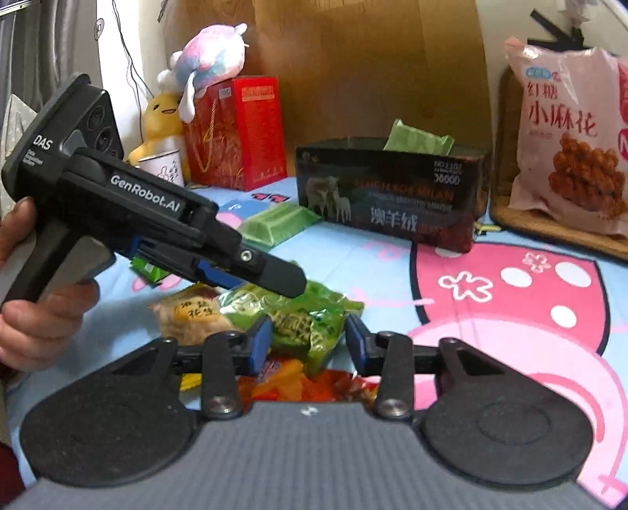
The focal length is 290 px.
### Distance of the point at <263, 247> from the lens?
A. 288 millimetres B. 456 millimetres
A

### Compute the depth of the point at <265, 170> in camera coordinates.
A. 2544 millimetres B. 1482 millimetres C. 503 millimetres D. 863 millimetres
C

### What distance is there between the point at <220, 385> and the point at <421, 223>?
A. 1029 millimetres B. 234 millimetres C. 491 millimetres
B

### Depth to the point at <474, 320>, please.
A. 473 millimetres B. 233 millimetres C. 332 millimetres D. 163 millimetres
D

### how much behind the point at <220, 385> is the point at <421, 223>
A. 73 millimetres B. 117 millimetres C. 189 millimetres D. 304 millimetres
C

### Determine whether the point at <434, 302> is positioned at a distance of less than 100 millimetres from the camera.
A. Yes B. No
B

